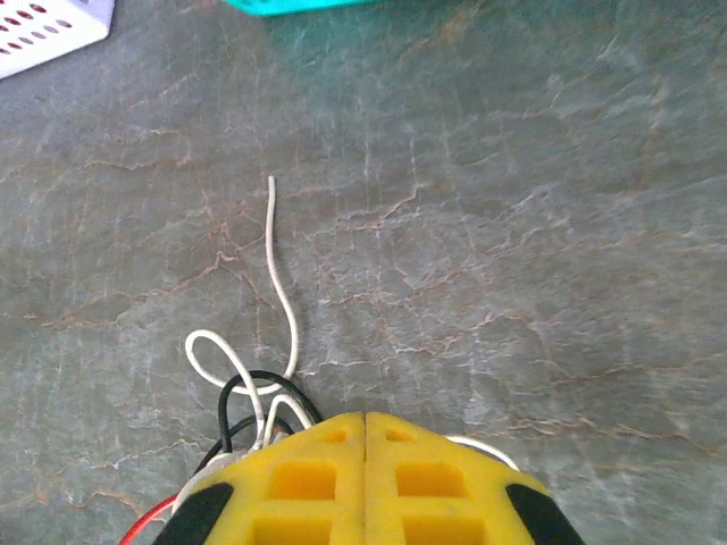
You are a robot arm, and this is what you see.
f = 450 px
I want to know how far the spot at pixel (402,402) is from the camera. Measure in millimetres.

167

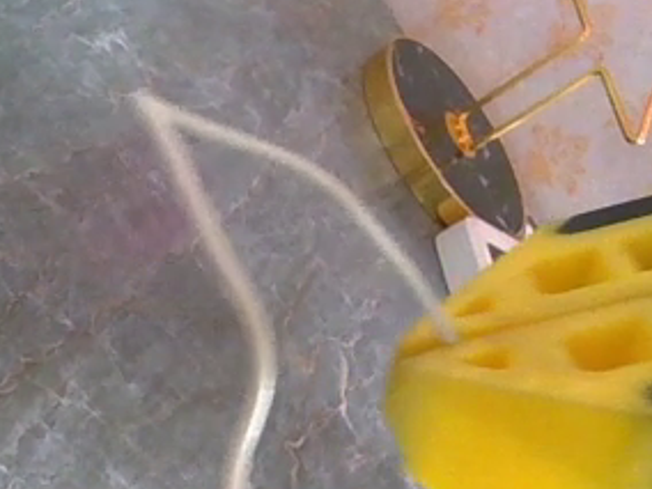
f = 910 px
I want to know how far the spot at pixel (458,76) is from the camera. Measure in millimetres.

684

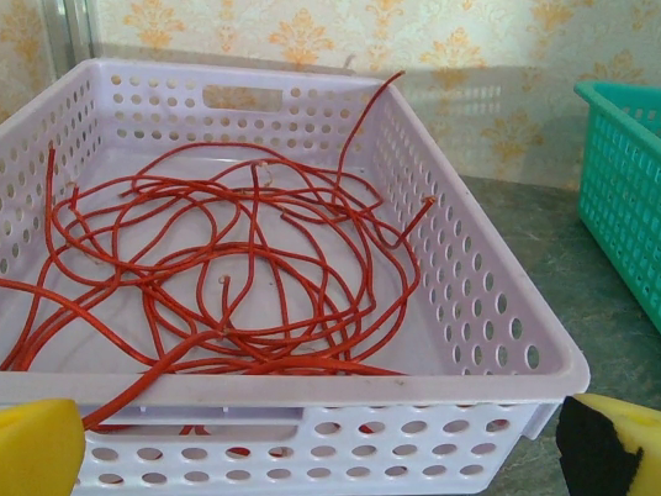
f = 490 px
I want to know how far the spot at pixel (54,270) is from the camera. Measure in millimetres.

271

